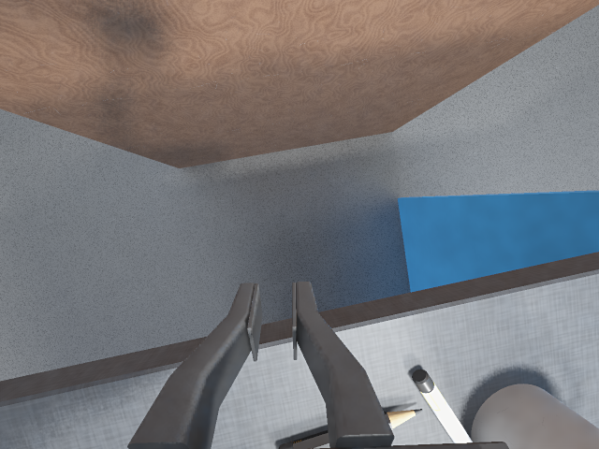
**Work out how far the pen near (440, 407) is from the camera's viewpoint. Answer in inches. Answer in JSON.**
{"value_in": 6.2}

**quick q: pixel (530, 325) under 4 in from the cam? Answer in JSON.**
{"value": false}

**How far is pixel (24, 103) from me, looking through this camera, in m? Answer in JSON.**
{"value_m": 0.348}

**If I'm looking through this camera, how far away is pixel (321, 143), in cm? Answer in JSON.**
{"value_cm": 100.4}

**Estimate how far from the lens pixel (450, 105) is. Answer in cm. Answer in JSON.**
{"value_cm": 104.4}

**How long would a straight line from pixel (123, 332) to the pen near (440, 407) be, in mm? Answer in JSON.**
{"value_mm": 1236}

